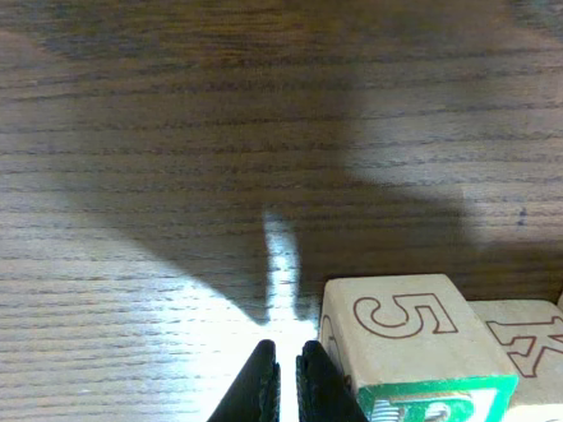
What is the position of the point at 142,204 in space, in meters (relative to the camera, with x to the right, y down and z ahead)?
(-0.029, -0.001, 0.085)

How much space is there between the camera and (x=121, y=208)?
0.085 meters

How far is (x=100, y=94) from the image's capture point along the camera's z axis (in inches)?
2.94

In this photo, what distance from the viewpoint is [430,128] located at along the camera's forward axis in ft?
0.268

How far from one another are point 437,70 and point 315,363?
60 mm

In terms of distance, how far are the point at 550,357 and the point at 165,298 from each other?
3.37 inches

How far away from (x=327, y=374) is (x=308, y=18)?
6.3cm

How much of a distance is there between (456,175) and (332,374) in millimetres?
48

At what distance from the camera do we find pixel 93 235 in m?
0.088

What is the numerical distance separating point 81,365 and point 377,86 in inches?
3.81

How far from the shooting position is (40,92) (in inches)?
2.91

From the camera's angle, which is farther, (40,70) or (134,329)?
(134,329)

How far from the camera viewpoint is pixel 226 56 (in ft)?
0.240

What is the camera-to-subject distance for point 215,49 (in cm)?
7.2

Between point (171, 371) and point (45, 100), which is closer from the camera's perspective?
point (45, 100)

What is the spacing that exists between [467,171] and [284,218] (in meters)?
0.040

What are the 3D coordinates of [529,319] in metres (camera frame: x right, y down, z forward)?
(0.059, 0.026, 0.097)

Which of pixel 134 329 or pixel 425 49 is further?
pixel 134 329

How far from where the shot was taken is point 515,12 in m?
0.073

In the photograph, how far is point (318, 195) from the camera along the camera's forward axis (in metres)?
0.087

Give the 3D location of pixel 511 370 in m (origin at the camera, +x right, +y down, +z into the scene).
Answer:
(0.040, 0.028, 0.071)
